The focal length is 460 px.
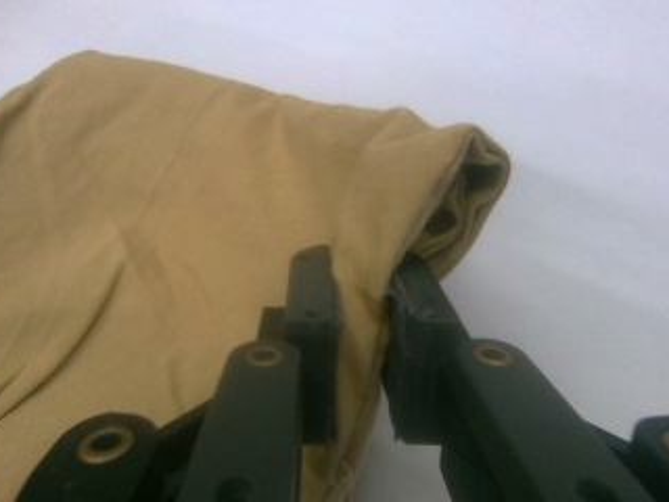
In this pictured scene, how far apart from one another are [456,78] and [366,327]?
0.133 m

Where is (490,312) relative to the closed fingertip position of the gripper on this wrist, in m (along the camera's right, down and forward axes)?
(0.046, 0.013, 0.034)

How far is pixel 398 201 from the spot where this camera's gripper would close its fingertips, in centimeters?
2.8

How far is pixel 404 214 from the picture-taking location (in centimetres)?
9.1

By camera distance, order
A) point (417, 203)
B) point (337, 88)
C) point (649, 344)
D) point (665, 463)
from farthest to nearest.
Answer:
point (337, 88), point (649, 344), point (417, 203), point (665, 463)

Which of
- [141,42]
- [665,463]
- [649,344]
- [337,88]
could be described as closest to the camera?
[665,463]

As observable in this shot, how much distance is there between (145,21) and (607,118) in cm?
21.1

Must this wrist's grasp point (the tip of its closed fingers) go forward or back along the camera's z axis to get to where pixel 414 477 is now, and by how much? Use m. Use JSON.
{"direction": "forward", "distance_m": 0.018}

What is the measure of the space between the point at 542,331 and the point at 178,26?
0.208m

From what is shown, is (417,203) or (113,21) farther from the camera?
(113,21)

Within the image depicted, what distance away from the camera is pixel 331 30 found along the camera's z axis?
0.663 ft

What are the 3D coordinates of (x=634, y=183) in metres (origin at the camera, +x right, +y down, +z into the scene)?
(0.100, -0.023, 0.156)

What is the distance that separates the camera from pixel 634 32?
179 mm

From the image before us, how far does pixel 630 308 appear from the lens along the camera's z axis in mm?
141

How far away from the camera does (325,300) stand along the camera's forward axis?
82 millimetres

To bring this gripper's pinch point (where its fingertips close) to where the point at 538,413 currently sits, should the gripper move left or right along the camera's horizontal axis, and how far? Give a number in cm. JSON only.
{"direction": "right", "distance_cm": 2.2}

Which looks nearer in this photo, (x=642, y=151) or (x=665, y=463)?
(x=665, y=463)

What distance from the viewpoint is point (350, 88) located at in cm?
18.8

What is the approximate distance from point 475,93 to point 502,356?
0.137m

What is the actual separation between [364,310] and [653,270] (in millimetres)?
108

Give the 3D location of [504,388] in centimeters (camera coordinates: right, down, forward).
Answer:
(2.3, 1.8, 6.2)

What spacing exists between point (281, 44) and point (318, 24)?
0.020 metres

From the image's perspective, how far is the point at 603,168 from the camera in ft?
0.524

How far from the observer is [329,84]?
0.190 meters

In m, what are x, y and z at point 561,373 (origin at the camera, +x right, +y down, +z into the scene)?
(0.067, 0.036, 0.137)

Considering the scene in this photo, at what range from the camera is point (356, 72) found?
191mm
